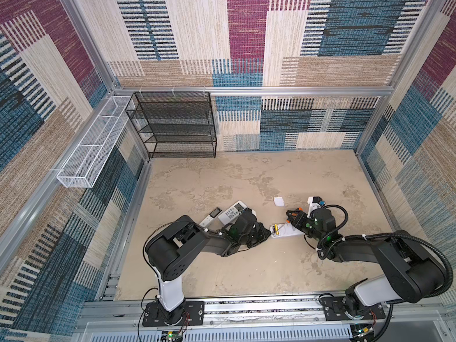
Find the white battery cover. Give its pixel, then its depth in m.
(278, 201), 1.041 m
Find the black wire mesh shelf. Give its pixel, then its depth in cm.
(173, 124), 112.5 cm
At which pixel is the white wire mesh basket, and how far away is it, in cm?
(89, 153), 75.5 cm
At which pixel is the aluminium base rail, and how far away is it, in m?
(286, 319), 0.738 m
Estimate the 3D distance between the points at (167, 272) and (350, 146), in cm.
119.0
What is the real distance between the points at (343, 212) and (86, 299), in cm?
96.2
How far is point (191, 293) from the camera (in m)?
0.790
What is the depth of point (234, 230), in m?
0.753
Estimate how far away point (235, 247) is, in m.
0.720
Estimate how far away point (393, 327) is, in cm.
72.9
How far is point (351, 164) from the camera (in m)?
1.195
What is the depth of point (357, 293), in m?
0.645
